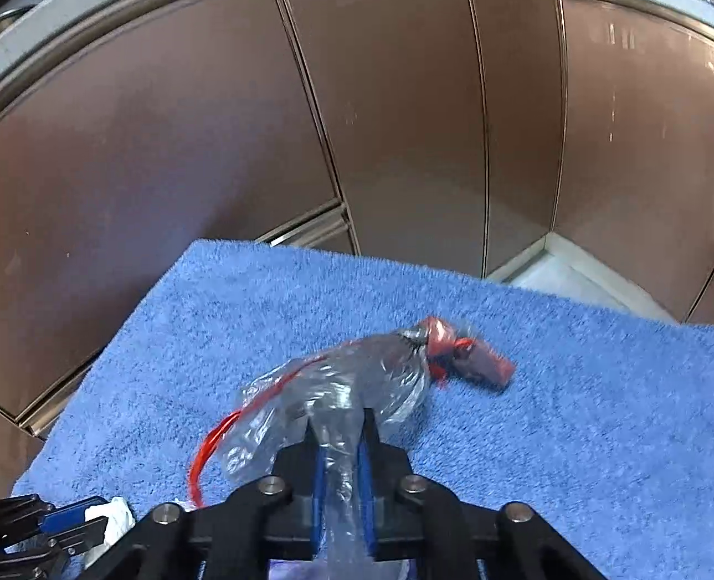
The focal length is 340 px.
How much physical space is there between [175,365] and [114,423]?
2.74 inches

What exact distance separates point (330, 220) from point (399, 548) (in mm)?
414

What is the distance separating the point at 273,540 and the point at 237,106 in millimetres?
366

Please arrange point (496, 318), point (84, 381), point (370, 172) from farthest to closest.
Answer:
point (370, 172) → point (84, 381) → point (496, 318)

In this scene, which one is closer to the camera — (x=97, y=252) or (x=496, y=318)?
(x=496, y=318)

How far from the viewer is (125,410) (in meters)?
0.202

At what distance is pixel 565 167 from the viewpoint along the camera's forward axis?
0.687 metres

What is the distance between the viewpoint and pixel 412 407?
0.139 m

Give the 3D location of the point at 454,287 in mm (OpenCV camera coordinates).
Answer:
(64, -3, 220)

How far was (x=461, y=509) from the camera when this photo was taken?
0.063m

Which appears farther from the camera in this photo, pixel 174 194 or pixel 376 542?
pixel 174 194

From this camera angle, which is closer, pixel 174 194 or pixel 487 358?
pixel 487 358

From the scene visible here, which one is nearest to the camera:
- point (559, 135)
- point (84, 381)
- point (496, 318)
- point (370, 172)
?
point (496, 318)

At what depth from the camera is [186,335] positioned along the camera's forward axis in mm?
245

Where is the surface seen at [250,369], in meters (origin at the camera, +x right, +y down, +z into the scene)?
(-0.069, 0.051, 0.208)

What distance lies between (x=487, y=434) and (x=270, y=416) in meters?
0.105

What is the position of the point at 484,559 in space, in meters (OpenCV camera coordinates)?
(0.032, 0.062, 0.057)

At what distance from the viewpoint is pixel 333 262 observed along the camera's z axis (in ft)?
0.871

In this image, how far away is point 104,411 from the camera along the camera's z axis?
0.673 feet

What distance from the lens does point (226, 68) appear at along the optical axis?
274 mm

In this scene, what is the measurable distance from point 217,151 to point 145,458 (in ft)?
0.975

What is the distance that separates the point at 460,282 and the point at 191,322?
209 millimetres

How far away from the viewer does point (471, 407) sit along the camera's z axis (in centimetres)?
16.1
